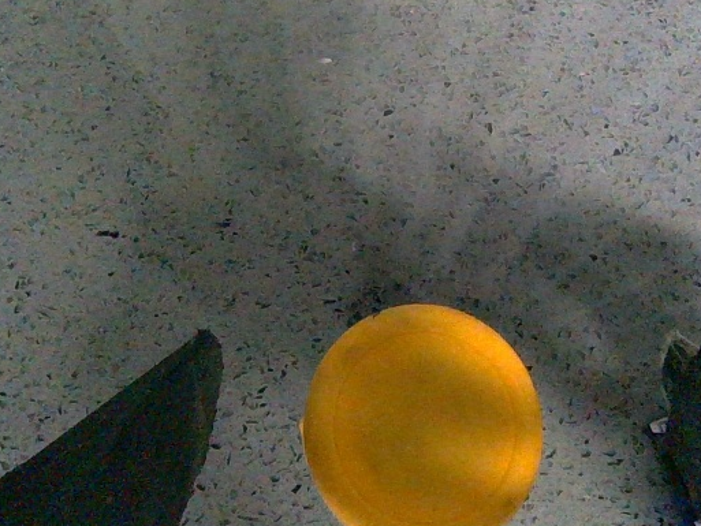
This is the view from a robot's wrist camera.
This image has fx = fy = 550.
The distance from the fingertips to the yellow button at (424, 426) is 0.8 in.
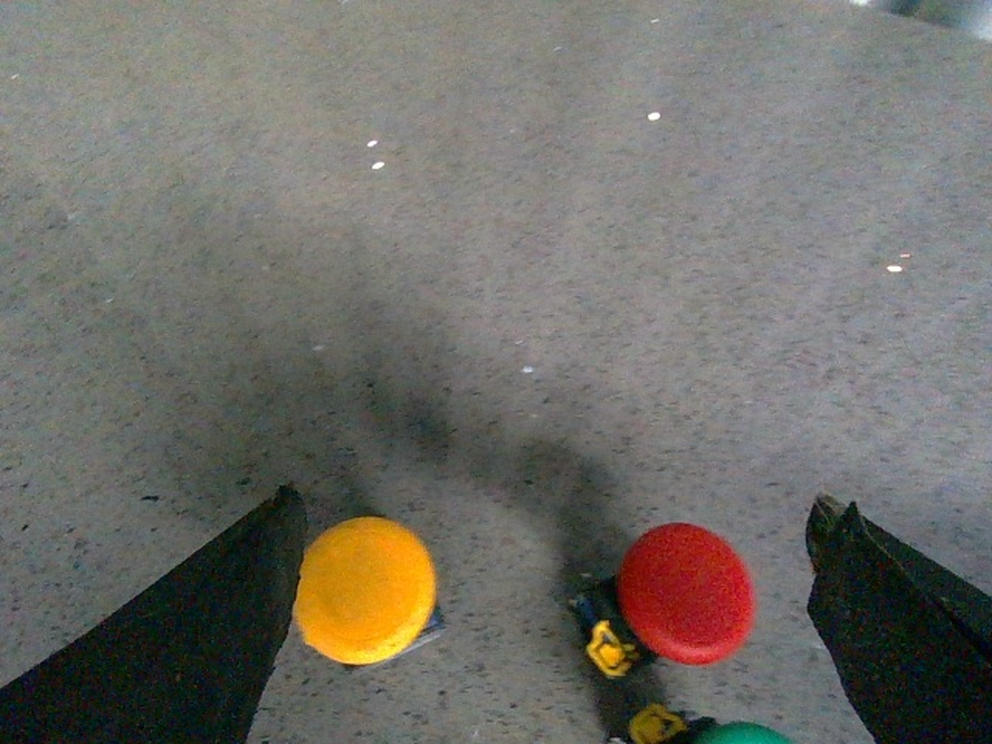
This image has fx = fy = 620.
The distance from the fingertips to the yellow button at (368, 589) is 3.0 in.
